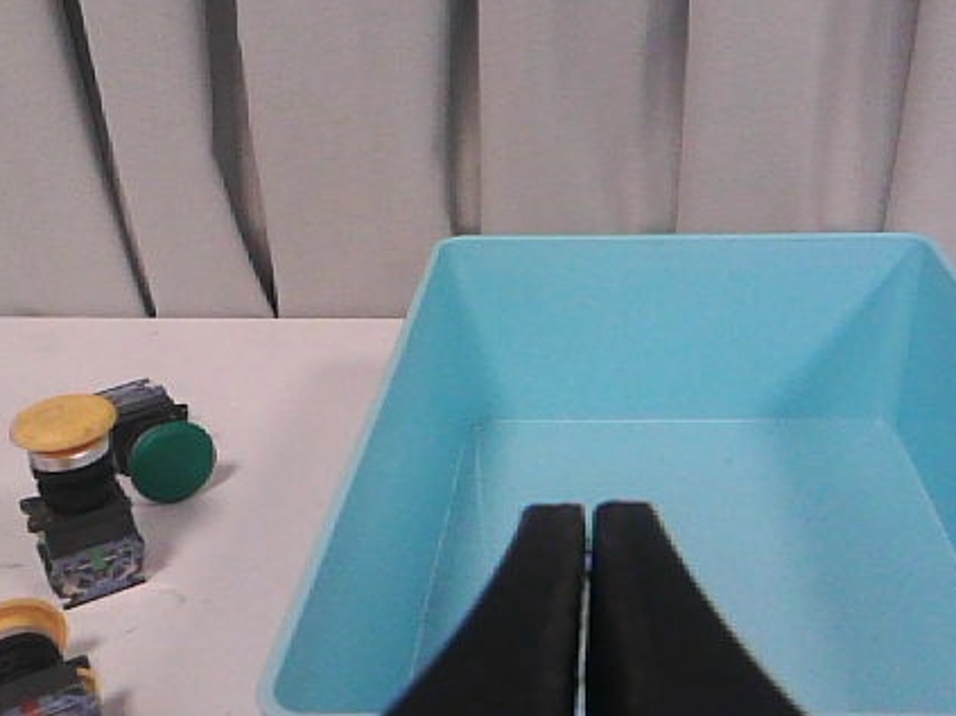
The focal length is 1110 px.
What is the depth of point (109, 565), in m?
0.452
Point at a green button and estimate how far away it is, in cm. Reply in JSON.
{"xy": [172, 459], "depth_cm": 51.0}
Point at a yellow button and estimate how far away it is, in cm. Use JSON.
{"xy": [66, 421], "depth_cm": 43.0}
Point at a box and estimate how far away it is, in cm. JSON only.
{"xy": [875, 489], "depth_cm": 51.8}
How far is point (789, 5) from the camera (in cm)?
57.9
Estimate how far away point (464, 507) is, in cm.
50.8
